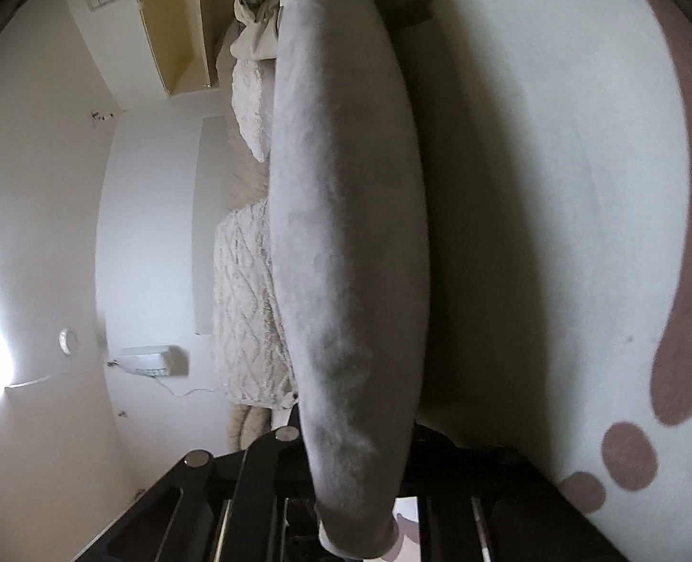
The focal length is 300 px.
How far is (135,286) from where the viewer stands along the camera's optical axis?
1.13m

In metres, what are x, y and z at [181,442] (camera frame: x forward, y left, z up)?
(1.100, 0.806, -0.768)

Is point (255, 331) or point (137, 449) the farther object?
point (137, 449)

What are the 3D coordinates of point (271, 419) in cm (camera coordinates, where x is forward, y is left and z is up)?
(91.8, 26.4, -47.8)

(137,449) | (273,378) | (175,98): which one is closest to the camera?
(273,378)

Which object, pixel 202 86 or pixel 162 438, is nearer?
pixel 162 438

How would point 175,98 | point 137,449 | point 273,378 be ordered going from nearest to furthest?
point 273,378 → point 137,449 → point 175,98

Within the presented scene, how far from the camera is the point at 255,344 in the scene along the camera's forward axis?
853 mm

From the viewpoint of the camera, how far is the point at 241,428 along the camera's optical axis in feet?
2.94

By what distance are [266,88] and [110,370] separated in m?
1.38

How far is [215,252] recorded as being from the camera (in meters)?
1.04

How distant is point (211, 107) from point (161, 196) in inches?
23.23

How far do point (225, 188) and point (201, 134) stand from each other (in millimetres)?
386

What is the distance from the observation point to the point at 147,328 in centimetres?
112.7

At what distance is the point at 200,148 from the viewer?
1.28m

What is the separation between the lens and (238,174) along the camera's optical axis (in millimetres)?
1086

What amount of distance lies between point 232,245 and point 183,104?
111.3 cm

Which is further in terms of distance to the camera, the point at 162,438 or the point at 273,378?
the point at 162,438

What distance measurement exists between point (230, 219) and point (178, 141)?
0.77 metres

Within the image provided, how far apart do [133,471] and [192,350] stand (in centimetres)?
81.9

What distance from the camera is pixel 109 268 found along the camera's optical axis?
109.7 cm

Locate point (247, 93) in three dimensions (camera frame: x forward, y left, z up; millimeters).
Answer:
(687, 283, 544)

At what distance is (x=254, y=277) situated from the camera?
2.866 feet
